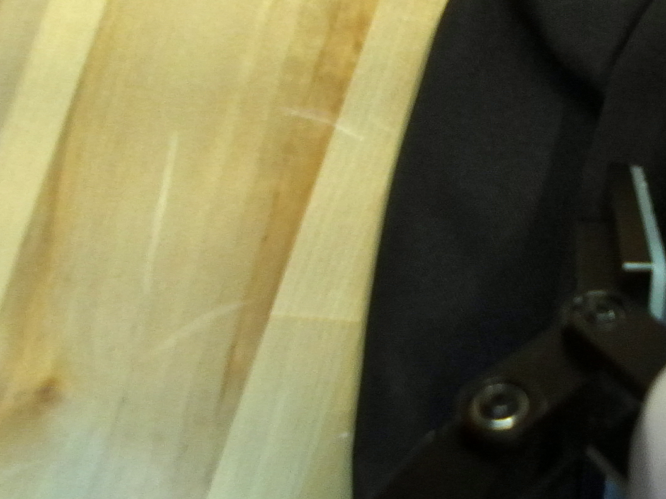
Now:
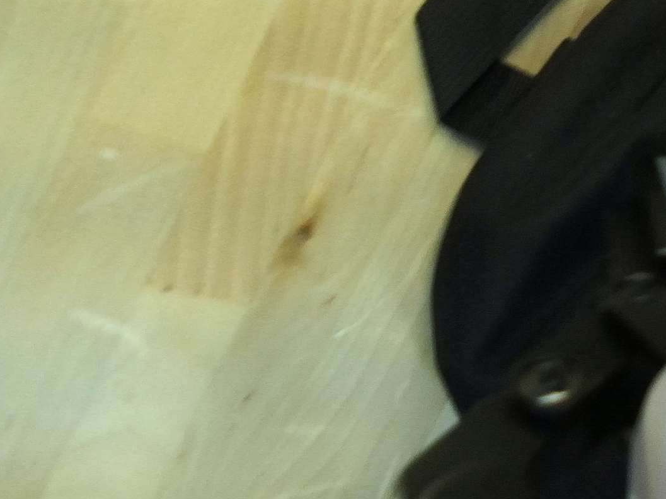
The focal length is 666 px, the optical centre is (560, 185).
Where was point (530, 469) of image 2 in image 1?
on the gripper
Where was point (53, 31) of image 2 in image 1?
[311, 357]
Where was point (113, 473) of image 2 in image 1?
out of view
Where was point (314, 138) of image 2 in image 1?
hidden
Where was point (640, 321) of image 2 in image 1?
on the gripper
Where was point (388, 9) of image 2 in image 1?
hidden
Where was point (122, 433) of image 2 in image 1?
out of view
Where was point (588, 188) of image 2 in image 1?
out of view
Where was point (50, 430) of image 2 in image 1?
out of view
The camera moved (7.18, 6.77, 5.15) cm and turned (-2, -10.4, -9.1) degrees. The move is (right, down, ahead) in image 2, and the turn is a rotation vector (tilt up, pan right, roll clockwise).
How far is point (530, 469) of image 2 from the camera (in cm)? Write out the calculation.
Same point in image 1: it moves with the camera, so can't triangulate
Depth by eye ≈ 9.2 cm
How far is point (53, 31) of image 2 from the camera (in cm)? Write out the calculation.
Same point in image 1: (311, 357)
Lens distortion: small
With the camera's turn undone = (311, 357) rotated by (2, 10.4, 9.1) degrees = (422, 295)
Shift in x = 422 - 53 = 369 px
Pixels from centre = 422 - 560 = -138 px
Depth = (focal length × move right - pixels from centre × move ahead) / shift = (666 × 7.18 - (-138) × 5.15) / 369 = (4781.88 - (-710.7)) / 369 = 5492.58 / 369 = 14.9 cm
